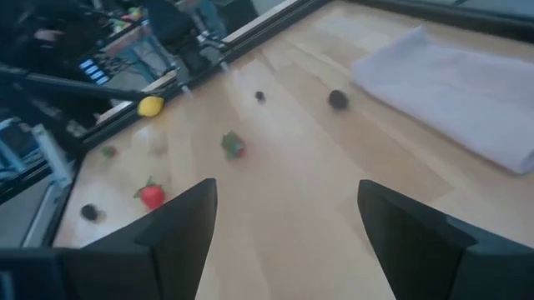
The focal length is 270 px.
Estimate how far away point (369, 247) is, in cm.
23.5
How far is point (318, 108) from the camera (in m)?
0.398
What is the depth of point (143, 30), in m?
1.720
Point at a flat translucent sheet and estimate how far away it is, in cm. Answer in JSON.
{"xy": [450, 83], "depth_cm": 30.9}
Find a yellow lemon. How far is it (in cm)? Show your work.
Location: (151, 106)
Opposite edges: (138, 106), (163, 106)
Size in pixels = 163 - 138 = 25 px
Actual size ~ 5.4 cm
Distance from the camera = focal length * actual size / size in pixels = 270 * 5.4 / 25 = 58.3 cm
